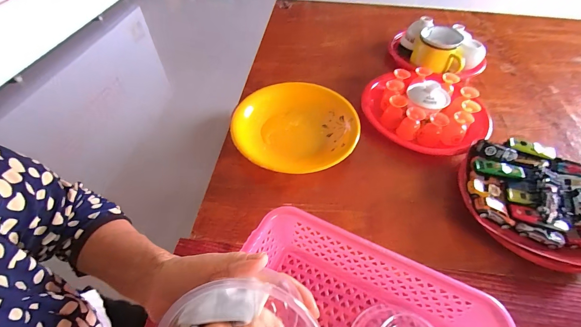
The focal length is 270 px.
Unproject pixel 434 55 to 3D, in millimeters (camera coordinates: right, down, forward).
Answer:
(345, -258, 650)

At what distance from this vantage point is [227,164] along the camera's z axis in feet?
1.714

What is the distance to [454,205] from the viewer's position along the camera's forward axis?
45.4 centimetres

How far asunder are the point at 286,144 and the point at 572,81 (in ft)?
2.541

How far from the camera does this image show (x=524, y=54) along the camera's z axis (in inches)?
30.81

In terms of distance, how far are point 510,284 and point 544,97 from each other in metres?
0.523

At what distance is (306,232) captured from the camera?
382 mm

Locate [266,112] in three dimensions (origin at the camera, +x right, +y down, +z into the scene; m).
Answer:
(-0.052, -0.110, 0.586)

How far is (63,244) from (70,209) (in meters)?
0.037

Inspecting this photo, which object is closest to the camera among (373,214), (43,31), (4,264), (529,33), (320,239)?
(4,264)

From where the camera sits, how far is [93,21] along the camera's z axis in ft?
6.233

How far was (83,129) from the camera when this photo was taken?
2.065 metres

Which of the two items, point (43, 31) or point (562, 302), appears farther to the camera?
point (43, 31)

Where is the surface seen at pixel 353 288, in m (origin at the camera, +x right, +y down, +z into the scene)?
(0.089, 0.174, 0.382)

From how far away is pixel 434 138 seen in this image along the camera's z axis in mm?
537

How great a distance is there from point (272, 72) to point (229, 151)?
298mm

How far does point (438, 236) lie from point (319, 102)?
34.7cm

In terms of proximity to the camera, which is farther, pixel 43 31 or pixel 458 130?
pixel 43 31

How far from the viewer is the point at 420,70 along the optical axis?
0.608 m

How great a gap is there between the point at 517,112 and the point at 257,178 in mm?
608

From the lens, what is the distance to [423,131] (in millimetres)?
540

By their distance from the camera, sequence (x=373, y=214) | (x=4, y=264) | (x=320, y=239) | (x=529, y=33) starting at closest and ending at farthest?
(x=4, y=264)
(x=320, y=239)
(x=373, y=214)
(x=529, y=33)

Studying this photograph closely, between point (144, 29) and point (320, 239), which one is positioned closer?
point (320, 239)
